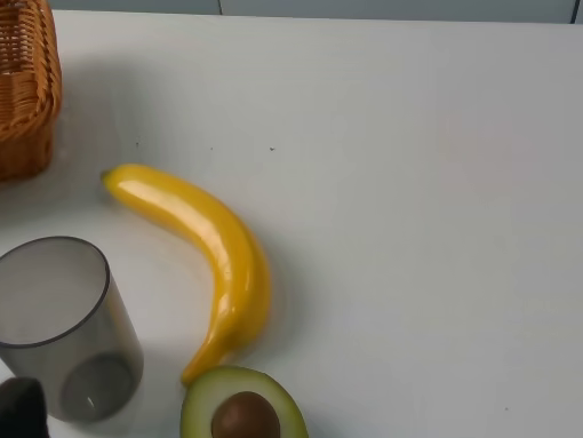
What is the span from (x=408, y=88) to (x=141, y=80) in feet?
0.736

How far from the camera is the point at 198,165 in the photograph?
52.3 centimetres

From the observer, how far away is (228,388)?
36.0cm

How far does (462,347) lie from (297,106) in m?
0.239

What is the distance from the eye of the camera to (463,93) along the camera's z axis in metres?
0.554

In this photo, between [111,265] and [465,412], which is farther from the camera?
[111,265]

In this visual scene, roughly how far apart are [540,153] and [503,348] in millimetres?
166

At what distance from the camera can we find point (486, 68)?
57.2 cm

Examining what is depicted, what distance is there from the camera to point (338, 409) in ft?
1.288

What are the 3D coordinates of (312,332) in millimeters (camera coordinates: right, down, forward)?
(13, 69, 425)

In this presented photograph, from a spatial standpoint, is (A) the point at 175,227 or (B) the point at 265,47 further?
(B) the point at 265,47

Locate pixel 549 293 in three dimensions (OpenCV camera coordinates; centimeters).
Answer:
(15.9, 4.6, 43.3)

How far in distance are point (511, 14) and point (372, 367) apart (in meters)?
0.437

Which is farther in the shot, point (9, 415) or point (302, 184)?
point (302, 184)

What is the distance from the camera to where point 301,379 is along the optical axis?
15.97 inches

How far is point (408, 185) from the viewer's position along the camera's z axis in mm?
496

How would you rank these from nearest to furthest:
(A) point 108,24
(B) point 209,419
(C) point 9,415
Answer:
(C) point 9,415 → (B) point 209,419 → (A) point 108,24

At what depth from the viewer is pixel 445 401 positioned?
1.286ft

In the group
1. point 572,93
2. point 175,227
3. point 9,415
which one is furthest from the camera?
point 572,93

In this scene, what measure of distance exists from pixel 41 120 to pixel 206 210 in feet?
0.474

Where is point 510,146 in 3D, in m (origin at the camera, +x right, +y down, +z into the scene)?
(0.161, -0.053, 0.513)

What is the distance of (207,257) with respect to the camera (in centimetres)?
43.3

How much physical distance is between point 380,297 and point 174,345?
0.131 metres
